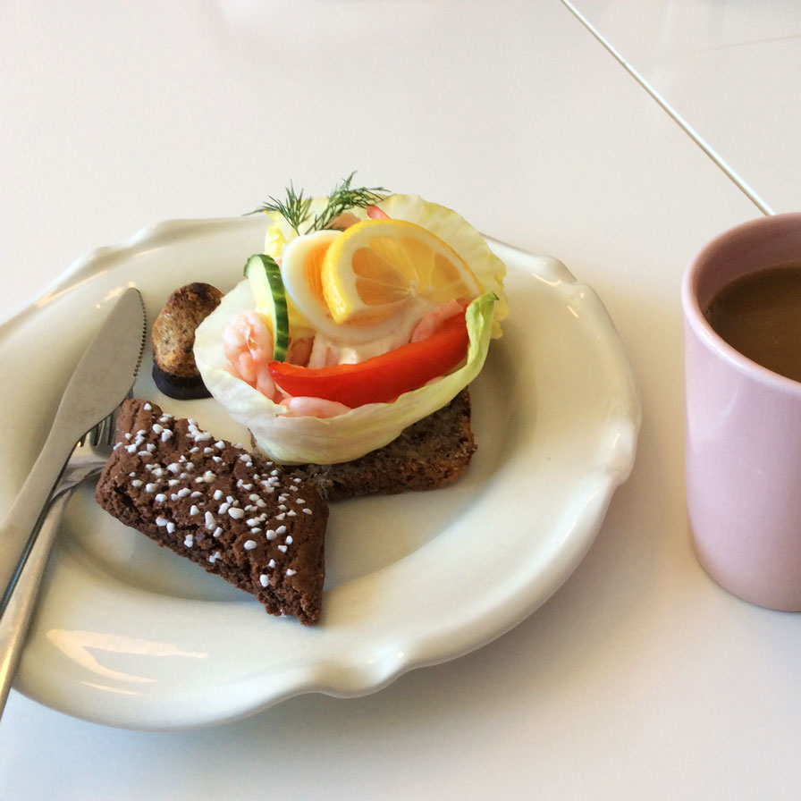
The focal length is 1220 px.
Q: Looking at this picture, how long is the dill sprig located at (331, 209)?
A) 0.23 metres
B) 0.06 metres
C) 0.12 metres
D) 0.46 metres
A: B) 0.06 metres
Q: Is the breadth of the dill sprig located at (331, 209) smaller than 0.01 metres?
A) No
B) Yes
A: A) No
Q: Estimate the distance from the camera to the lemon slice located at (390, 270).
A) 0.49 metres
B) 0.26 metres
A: A) 0.49 metres
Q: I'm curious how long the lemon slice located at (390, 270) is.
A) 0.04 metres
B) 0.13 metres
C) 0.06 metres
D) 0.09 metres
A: C) 0.06 metres
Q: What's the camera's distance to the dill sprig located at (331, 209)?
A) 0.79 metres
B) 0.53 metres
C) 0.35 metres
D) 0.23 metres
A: B) 0.53 metres
